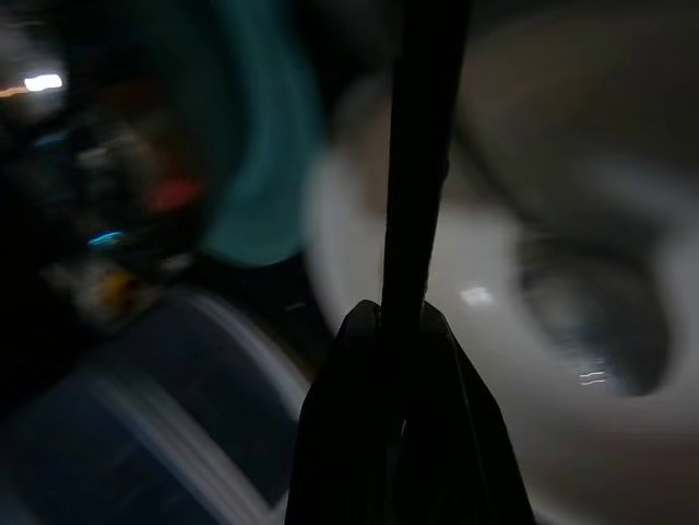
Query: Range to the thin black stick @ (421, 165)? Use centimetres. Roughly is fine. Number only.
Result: 7
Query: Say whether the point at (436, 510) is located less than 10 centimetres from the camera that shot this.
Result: yes
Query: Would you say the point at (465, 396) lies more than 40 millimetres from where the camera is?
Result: yes
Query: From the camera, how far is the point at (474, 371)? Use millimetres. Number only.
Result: 75
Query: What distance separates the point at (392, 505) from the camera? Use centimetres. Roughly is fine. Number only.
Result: 7
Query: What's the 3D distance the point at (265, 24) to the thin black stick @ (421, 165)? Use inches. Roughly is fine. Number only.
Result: 5
